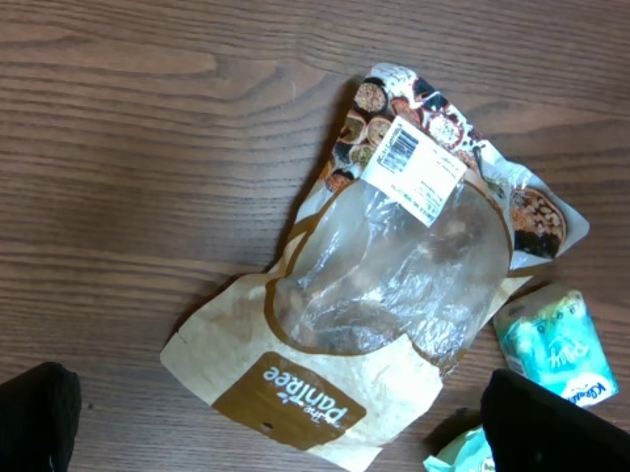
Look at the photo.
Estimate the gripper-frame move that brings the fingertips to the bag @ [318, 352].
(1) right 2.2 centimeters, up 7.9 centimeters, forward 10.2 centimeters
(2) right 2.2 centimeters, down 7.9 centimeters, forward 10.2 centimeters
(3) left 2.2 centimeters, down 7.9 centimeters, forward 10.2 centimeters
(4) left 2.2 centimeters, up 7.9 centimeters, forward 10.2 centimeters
(2)
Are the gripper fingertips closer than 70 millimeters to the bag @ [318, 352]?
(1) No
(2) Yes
(1)
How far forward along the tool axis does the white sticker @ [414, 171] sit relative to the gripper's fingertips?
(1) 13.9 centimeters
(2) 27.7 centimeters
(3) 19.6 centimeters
(1)
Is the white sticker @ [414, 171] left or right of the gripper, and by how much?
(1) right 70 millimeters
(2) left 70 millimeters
(1)
